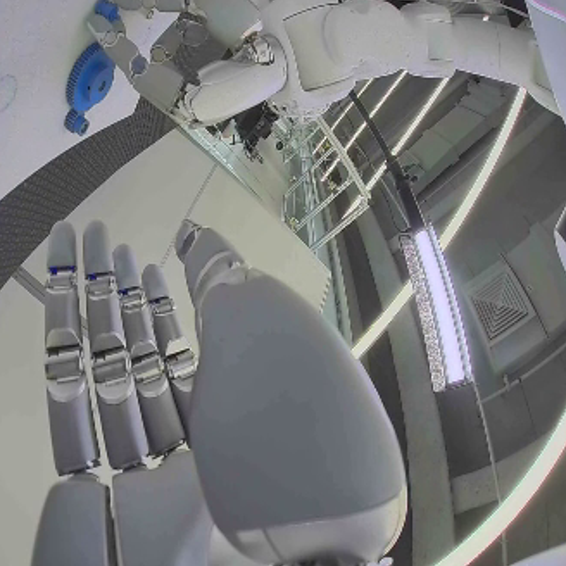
point (413, 147) camera distance: 252 cm
point (106, 150) or point (415, 458) in front: Point (106, 150)
point (385, 214)/point (145, 256) closer to camera: Point (145, 256)
point (408, 147) z distance from camera: 260 cm
measured depth of point (375, 192): 268 cm
distance point (413, 147) to point (385, 214): 86 cm
